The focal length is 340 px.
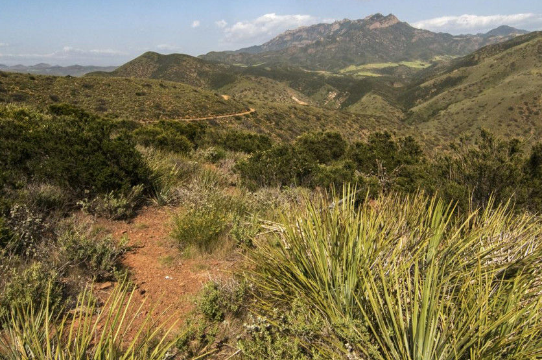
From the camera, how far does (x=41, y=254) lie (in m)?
3.44

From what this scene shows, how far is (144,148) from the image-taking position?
841 cm

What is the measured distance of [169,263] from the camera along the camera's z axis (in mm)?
3946

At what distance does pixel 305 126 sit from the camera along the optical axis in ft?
180

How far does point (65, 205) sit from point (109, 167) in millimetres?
793

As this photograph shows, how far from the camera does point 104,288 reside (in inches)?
134

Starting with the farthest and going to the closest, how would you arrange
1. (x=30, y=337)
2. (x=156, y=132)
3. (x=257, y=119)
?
(x=257, y=119)
(x=156, y=132)
(x=30, y=337)

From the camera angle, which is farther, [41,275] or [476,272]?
[41,275]

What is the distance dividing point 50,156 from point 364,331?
5385 millimetres

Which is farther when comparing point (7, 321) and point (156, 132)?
point (156, 132)

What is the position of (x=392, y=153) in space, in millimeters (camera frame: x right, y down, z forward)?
(4114, -910, 11309)

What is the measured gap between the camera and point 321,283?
2588mm

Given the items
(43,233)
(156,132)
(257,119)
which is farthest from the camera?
(257,119)

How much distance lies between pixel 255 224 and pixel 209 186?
210 cm

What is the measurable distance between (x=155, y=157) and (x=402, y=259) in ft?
19.0

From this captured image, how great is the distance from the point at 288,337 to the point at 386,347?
25.9 inches

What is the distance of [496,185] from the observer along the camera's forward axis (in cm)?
628

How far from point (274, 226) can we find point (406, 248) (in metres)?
1.22

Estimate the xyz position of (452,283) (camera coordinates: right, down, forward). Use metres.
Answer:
(1.32, 0.75, 2.46)

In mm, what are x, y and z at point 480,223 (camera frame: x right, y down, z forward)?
(2177, 447, 3484)

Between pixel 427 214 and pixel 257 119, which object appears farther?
pixel 257 119

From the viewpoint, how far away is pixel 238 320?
290 centimetres

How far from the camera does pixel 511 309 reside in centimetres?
192
